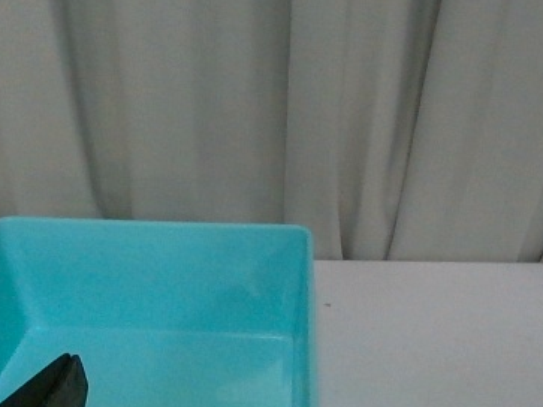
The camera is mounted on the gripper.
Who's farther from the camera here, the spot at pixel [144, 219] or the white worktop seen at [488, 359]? The spot at pixel [144, 219] lies farther out.
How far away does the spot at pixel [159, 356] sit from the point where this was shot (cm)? I'd estimate 46.5 centimetres.
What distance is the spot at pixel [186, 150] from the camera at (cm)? Estimated at 51.8 centimetres.
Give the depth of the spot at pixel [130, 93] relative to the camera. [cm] Depth: 48.9 centimetres.
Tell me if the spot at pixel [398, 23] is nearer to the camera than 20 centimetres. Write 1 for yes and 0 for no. 0
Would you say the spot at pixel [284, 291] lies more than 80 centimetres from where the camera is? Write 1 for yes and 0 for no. 0
